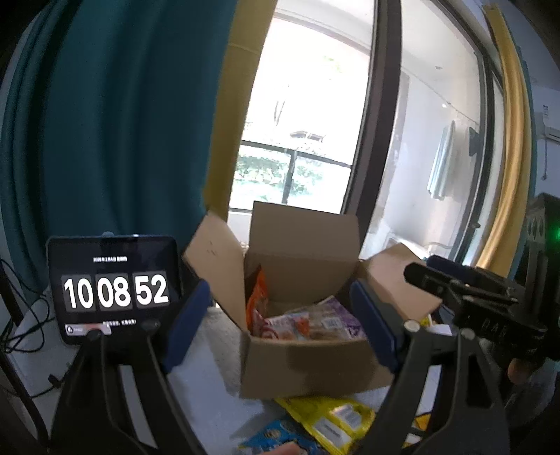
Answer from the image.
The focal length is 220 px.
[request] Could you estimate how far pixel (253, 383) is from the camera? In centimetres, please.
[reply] Depth: 21.8 centimetres.
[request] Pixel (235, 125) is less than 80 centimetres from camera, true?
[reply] yes
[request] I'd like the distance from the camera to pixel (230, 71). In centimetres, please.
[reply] Somewhere near 24.0 centimetres.
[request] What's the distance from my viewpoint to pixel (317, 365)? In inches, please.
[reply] Estimated at 9.1 inches.
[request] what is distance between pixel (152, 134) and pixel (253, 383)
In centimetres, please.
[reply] It's about 36.0 centimetres.
